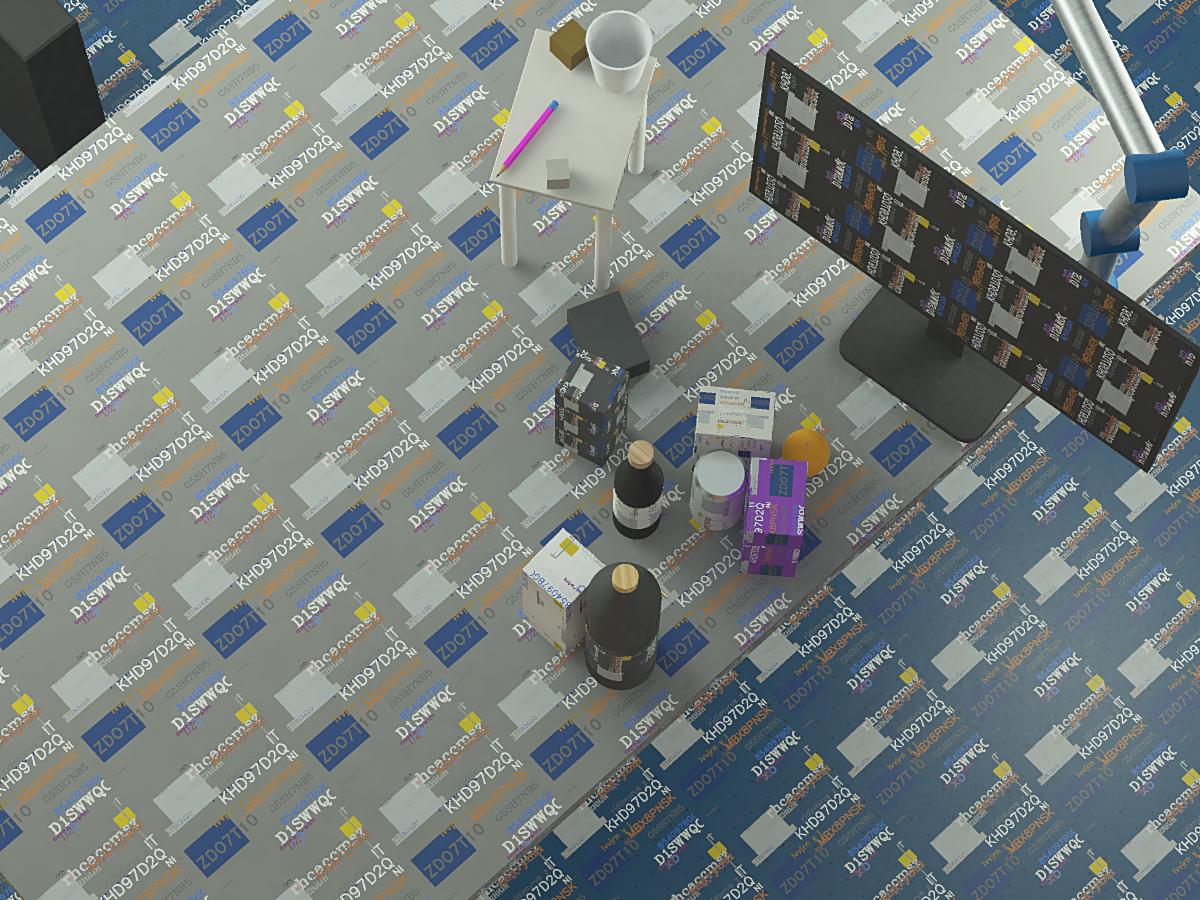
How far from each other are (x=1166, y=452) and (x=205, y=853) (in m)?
1.860

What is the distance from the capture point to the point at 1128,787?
493.4 centimetres

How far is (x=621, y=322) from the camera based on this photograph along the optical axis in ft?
13.619

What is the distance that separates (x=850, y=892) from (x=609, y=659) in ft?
3.623

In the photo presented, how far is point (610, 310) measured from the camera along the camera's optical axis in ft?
13.637

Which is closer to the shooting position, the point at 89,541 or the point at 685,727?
the point at 89,541

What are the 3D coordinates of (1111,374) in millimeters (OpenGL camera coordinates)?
(605, 89, -3887)

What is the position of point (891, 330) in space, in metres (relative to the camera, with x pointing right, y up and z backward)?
(0.371, 0.152, -4.185)

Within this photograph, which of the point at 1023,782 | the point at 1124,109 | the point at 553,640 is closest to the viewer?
the point at 1124,109

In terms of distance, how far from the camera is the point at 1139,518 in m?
5.084

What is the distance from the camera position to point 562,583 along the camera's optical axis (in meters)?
3.869

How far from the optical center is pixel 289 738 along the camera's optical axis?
13.114 feet

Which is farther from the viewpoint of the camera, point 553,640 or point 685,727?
point 685,727

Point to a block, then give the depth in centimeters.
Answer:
(557,174), 393.2 centimeters

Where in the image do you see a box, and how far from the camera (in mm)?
[591, 407], 3953 mm

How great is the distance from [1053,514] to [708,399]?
4.091 feet

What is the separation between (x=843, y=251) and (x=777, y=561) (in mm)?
408

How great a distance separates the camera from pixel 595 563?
12.724 feet

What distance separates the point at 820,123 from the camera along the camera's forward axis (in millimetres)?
3871
